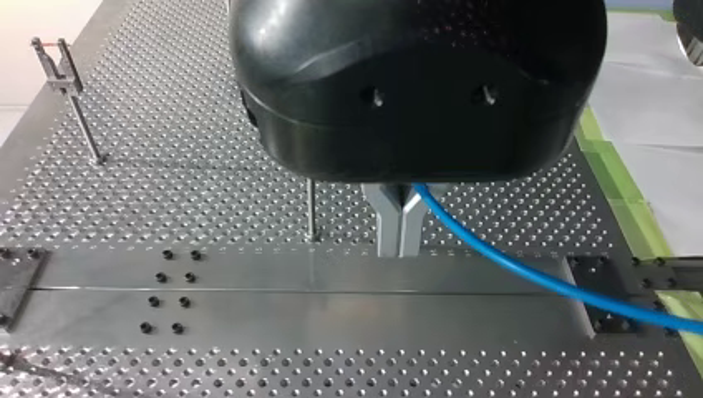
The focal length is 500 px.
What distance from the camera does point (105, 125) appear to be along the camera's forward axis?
707mm

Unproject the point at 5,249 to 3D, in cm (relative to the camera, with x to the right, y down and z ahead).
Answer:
(-37.9, 4.2, 54.7)

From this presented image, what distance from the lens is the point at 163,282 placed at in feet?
1.752

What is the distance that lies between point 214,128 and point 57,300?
1.005ft

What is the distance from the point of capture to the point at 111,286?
52.8cm

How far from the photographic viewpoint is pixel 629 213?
2.085 feet

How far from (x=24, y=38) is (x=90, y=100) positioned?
3.808 ft

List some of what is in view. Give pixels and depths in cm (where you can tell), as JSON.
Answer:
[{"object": "clips", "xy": [58, 62]}, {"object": "table", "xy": [251, 291], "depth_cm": 53.2}]

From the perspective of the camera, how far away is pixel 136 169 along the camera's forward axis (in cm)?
64.8

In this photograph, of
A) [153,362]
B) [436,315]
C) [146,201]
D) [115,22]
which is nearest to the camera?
[153,362]

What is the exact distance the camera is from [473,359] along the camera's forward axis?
1.609ft

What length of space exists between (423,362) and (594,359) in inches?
6.67

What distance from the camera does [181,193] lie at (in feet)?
2.048

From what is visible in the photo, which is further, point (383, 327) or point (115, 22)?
point (115, 22)

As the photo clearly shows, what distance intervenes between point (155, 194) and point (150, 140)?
0.109 metres

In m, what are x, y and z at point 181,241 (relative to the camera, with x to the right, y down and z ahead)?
(-0.198, 0.035, 0.573)

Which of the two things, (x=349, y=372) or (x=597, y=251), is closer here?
(x=349, y=372)

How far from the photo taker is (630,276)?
56.8 centimetres
